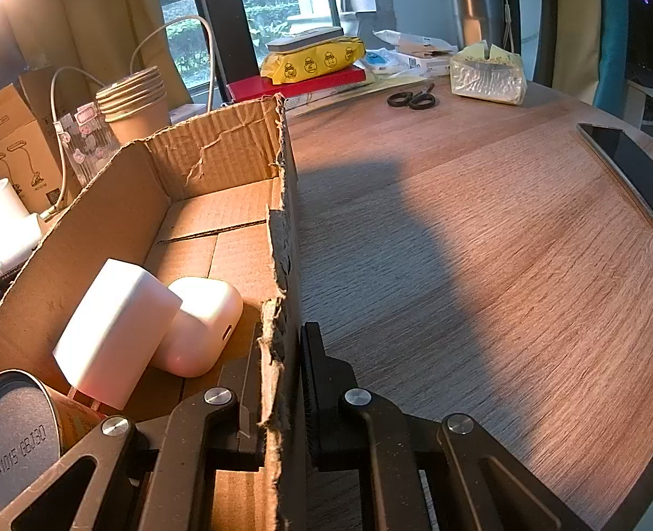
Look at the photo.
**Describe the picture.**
A black gripper straddles the edge of an open cardboard box with white gadgets and a can inside, on a wooden table with scissors, a phone and other items around.

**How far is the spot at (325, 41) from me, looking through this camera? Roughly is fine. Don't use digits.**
thirty-seven centimetres

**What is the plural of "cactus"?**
Cacti or cactuses

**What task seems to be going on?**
The gripper seems to be grasping or moving the side of an open cardboard box holding small items.

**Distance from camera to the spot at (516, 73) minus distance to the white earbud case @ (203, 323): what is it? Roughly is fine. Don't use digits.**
sixteen centimetres

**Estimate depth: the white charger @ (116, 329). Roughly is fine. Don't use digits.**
eleven centimetres

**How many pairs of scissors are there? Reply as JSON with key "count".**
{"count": 1}

